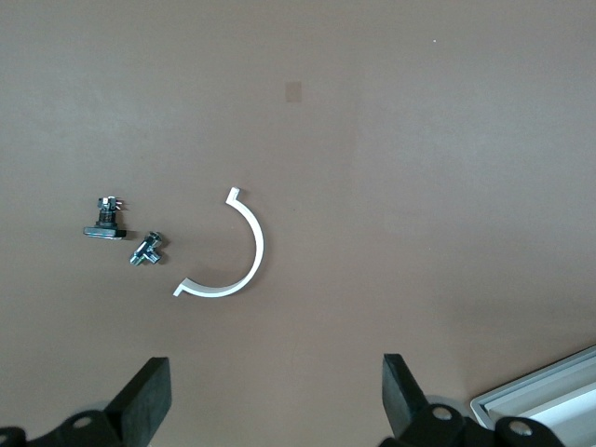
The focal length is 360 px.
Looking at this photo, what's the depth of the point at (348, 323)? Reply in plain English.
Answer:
Roughly 0.581 metres.
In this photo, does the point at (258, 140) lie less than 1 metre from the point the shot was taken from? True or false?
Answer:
True.
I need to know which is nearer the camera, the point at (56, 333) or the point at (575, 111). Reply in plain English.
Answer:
It looks like the point at (575, 111) is nearer.
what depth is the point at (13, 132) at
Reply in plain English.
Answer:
It's 0.562 metres away.
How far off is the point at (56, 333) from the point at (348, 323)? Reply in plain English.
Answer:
About 0.492 metres, straight-line.
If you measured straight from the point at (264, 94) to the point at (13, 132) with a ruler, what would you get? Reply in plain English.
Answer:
Estimated: 0.400 metres.
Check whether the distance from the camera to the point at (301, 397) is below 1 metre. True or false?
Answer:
True.
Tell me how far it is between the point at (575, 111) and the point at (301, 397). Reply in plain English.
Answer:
About 0.610 metres, straight-line.
